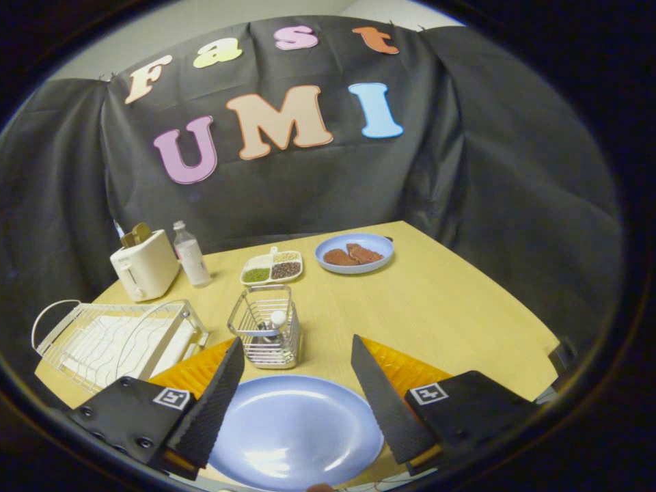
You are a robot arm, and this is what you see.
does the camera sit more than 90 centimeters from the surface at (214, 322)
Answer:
No
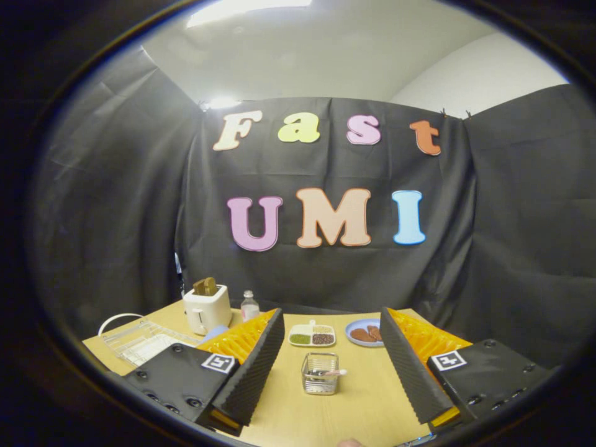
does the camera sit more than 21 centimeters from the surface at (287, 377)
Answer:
Yes
